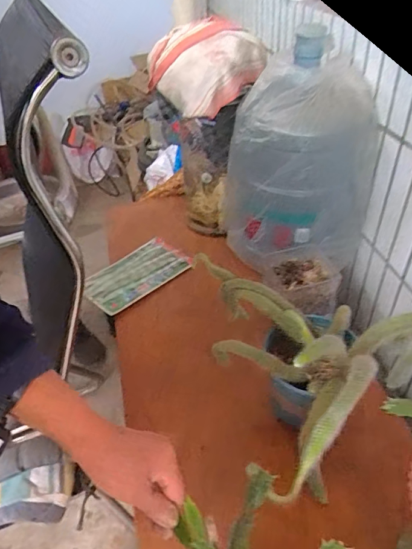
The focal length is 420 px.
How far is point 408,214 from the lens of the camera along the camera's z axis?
0.817 metres

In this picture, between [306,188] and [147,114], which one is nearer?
[306,188]

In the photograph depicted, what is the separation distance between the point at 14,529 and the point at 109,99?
1824 mm

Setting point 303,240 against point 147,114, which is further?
point 147,114

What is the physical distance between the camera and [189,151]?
3.226ft

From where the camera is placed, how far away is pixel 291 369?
0.586 metres

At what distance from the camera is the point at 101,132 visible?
198.1 centimetres

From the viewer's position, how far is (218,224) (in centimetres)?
109.6

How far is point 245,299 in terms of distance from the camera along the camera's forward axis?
0.652 m

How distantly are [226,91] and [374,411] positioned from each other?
674 millimetres

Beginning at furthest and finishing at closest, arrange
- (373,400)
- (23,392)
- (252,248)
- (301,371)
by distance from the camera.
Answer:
(252,248), (373,400), (301,371), (23,392)

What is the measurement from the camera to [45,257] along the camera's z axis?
3.019 feet

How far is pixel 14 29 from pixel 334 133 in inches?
23.22

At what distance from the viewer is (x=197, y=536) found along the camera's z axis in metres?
0.301

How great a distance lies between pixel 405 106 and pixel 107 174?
1.681 m

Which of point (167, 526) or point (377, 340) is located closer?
point (167, 526)

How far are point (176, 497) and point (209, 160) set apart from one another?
887 mm

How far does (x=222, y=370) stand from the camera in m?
0.810

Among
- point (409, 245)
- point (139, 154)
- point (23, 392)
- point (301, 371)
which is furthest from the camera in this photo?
point (139, 154)

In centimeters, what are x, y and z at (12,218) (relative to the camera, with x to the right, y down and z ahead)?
(-96.3, -27.9, 207.4)

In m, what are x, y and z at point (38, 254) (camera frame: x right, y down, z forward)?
(-0.370, -0.045, 0.918)

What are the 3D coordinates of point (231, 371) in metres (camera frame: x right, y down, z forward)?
(0.048, 0.187, 0.802)

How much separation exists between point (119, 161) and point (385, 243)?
152.0 centimetres
